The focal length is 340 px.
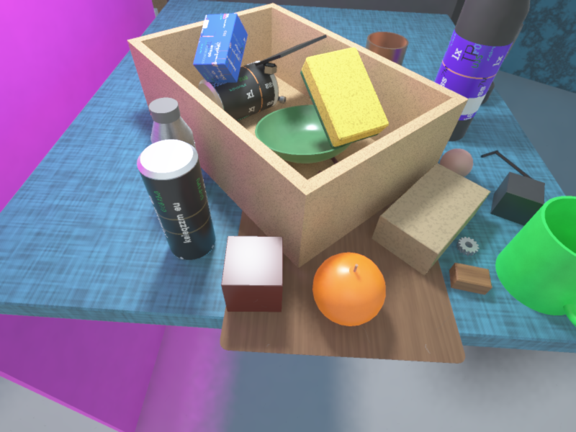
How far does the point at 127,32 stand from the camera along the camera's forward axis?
0.827 metres

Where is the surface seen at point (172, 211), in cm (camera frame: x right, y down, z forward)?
(-10.9, -0.4, 32.1)

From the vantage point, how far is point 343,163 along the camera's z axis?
325mm

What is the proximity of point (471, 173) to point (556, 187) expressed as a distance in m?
0.116

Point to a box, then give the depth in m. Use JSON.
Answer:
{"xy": [429, 217], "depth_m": 0.385}

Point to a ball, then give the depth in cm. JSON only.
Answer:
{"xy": [457, 161], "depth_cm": 46.3}

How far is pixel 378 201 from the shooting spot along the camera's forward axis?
0.425m

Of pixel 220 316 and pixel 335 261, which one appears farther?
pixel 220 316

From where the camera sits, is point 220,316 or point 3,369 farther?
point 3,369

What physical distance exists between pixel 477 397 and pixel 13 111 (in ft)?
4.601

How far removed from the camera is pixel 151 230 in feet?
1.363

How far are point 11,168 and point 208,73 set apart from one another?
33.3 centimetres

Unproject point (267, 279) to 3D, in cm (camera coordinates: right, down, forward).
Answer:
(-1.9, 5.9, 31.4)

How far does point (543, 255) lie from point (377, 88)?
29.7 cm

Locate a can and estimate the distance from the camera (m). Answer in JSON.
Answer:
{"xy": [178, 197], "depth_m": 0.309}

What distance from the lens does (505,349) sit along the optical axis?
1.212 meters

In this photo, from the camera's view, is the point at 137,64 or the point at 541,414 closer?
the point at 137,64

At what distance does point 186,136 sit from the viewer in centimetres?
38.4

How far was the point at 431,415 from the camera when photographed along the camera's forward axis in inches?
42.17

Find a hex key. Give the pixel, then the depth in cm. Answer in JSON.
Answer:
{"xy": [507, 161], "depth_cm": 51.9}

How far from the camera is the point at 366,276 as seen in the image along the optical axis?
1.017 ft
